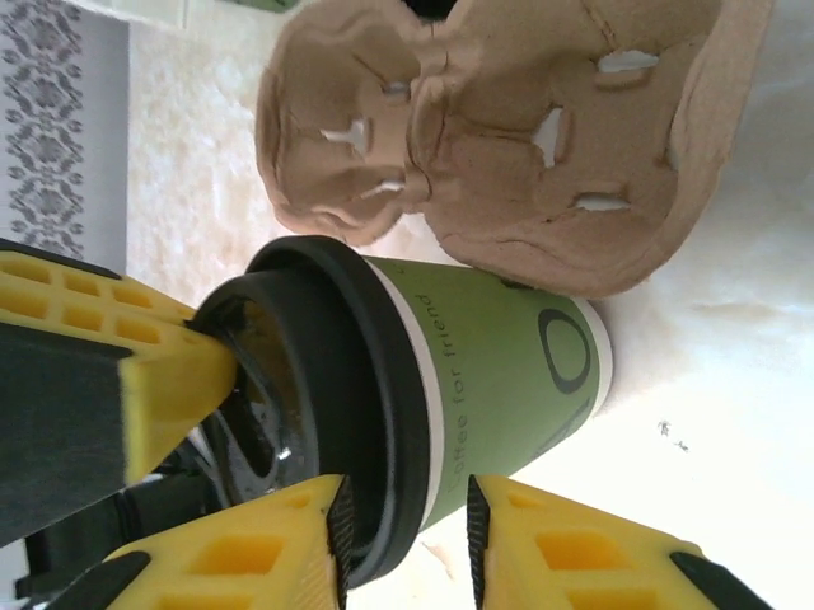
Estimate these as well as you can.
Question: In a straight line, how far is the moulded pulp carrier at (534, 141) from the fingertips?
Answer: The distance from the fingertips to the moulded pulp carrier at (534, 141) is 15.3 cm.

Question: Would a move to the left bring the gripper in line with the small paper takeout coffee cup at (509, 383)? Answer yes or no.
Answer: No

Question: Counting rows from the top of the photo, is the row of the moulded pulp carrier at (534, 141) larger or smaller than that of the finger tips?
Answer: The row number is smaller for the moulded pulp carrier at (534, 141).

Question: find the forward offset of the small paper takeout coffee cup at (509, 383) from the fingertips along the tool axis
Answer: The remaining forward travel before the fingers are even with the small paper takeout coffee cup at (509, 383) is 3.8 cm.

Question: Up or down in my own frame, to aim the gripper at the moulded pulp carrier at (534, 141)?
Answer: To aim directly at the moulded pulp carrier at (534, 141), the end effector must shift, in its own frame, up.

